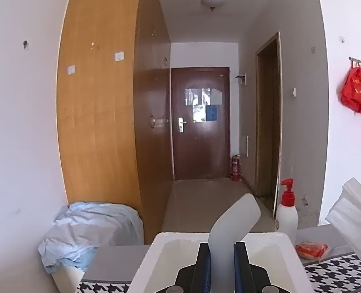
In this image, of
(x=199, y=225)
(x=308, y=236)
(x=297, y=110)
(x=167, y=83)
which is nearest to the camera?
(x=308, y=236)

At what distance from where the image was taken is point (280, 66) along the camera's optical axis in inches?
77.63

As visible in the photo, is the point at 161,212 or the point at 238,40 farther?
the point at 238,40

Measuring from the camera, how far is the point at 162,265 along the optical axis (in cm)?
23.1

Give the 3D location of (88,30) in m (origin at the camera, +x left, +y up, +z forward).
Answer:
(0.685, 0.862, 1.325)

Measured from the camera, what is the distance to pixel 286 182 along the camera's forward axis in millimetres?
374

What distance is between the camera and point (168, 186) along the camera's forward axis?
122.42 inches

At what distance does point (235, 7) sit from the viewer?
2348mm

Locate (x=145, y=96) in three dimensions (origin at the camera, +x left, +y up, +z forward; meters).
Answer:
(0.295, 0.417, 1.760)

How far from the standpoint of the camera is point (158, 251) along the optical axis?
242 millimetres

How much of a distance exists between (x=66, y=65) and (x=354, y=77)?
1983mm

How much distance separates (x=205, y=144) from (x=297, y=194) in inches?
91.99

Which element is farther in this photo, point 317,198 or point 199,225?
point 199,225

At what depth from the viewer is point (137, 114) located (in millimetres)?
1490

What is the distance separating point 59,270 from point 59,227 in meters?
0.286

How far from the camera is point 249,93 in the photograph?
3137 millimetres

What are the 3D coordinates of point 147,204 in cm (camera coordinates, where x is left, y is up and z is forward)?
(25.7, -43.6, 162.6)

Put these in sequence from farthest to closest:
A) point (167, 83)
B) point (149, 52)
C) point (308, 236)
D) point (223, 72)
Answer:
point (223, 72) > point (167, 83) > point (149, 52) > point (308, 236)

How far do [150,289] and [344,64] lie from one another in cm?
169.7

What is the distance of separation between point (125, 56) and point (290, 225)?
4.491ft

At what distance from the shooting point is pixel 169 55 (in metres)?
3.526

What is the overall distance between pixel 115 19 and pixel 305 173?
1853 millimetres

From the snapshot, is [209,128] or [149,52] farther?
[209,128]
